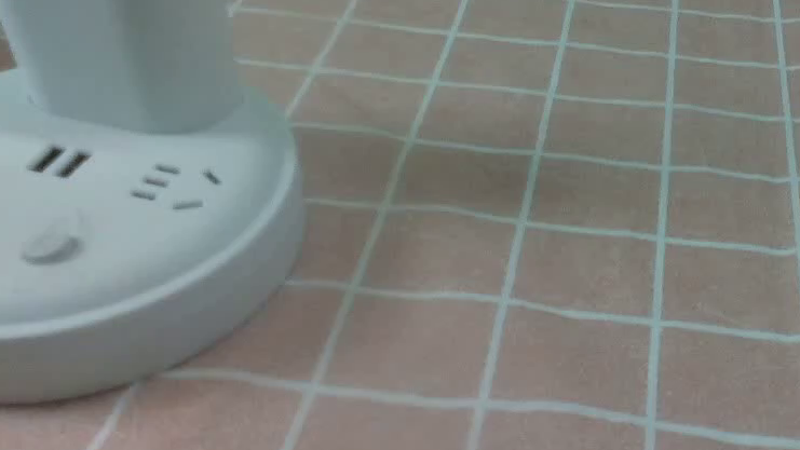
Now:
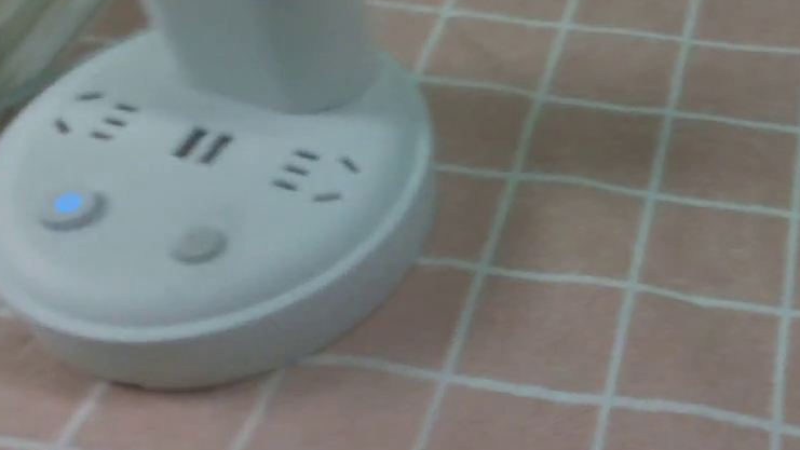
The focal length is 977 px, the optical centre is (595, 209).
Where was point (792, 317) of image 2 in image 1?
[662, 327]
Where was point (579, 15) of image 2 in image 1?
[447, 74]
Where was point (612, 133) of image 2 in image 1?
[482, 171]
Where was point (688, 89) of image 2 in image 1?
[553, 134]
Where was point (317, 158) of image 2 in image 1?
[178, 171]
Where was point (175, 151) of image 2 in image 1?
[29, 166]
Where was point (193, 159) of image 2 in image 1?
[48, 173]
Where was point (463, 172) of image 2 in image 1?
[333, 204]
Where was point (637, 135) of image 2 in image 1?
[506, 172]
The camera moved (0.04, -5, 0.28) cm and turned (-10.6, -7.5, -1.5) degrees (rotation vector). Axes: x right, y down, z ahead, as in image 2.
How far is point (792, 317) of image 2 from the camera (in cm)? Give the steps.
In image 1: (662, 327)
Lens distortion: small
Corrected for the turn = (662, 327) rotated by (10.6, 7.5, 1.5) degrees = (791, 149)
Disparity in y = 149 - 317 = -168 px
Pixels from centre = 149 - 209 = -60 px
Depth = (focal length * move down - pixels from centre * move ahead) / disparity = (977 * (-5) - (-60) * 0.28) / (-168) = (-4885 - (-16.8)) / (-168) = -4868.2 / (-168) = 29.0 cm
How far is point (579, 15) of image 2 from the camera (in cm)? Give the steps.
In image 1: (447, 74)
Lens distortion: small
Corrected for the turn = (447, 74) rotated by (10.6, 7.5, 1.5) degrees = (579, -117)
Disparity in y = -117 - 15 = -132 px
Pixels from centre = -117 - 209 = -326 px
Depth = (focal length * move down - pixels from centre * move ahead) / disparity = (977 * (-5) - (-326) * 0.28) / (-132) = (-4885 - (-91.28)) / (-132) = -4793.72 / (-132) = 36.3 cm
